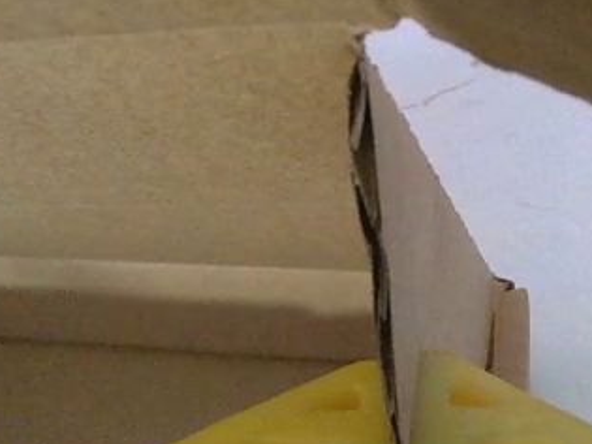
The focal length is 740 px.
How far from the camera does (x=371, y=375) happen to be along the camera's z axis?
3.45 inches

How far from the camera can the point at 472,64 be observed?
1.003ft

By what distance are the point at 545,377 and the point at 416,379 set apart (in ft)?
0.538

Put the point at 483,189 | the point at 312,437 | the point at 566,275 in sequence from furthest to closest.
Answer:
the point at 483,189 → the point at 566,275 → the point at 312,437

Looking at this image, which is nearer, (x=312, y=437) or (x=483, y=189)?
(x=312, y=437)

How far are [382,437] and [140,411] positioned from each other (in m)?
0.199

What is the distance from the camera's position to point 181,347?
10.49 inches

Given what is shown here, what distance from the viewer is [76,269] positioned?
0.236 metres

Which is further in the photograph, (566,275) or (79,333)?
(79,333)

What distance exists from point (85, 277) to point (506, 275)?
13.6 cm

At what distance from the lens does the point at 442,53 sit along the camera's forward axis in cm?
31.4

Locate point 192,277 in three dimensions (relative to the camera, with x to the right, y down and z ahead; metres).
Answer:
(-0.030, 0.016, 0.225)

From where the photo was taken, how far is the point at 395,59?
0.318 m

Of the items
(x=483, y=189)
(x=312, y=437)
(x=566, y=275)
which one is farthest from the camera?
(x=483, y=189)

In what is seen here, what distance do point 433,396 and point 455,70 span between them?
0.802ft

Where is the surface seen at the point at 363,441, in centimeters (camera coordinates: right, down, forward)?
(0.7, 2.1, 7.4)

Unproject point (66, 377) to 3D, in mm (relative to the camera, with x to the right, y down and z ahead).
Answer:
(-79, 53, 276)

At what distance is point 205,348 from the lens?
264 millimetres

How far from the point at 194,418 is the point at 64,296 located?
57mm

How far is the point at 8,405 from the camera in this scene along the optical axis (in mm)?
276

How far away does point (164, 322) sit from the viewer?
0.254 m

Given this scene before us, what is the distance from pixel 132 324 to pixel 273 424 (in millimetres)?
189
